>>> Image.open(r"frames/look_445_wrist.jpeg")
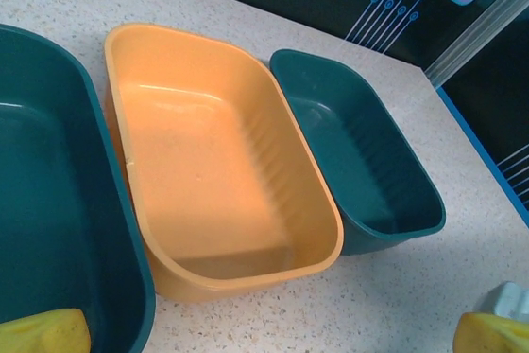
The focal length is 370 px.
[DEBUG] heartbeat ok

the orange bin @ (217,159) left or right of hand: left
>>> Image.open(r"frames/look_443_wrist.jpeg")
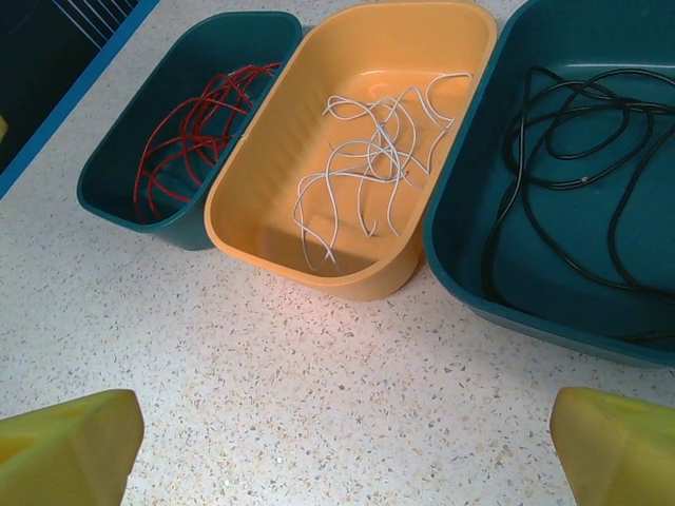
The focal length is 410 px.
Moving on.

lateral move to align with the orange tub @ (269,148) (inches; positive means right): -2.4
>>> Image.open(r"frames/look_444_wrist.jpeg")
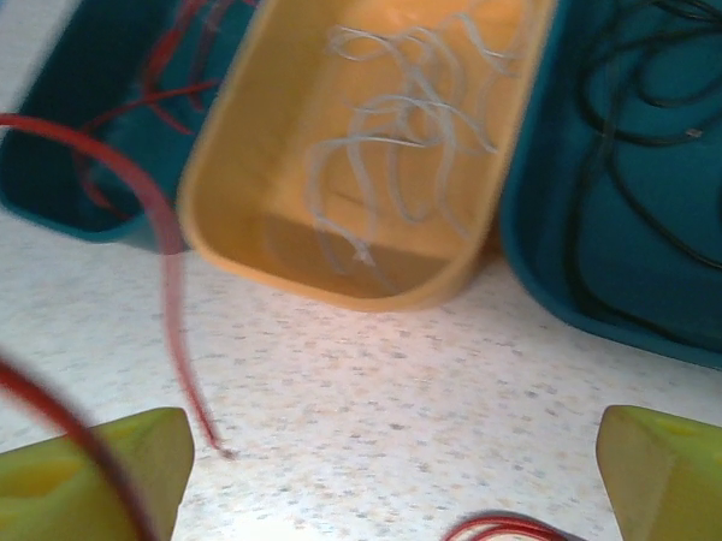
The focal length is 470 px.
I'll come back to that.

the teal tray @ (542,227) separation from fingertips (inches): 7.2
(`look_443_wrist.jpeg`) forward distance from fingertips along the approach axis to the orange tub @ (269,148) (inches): 11.1
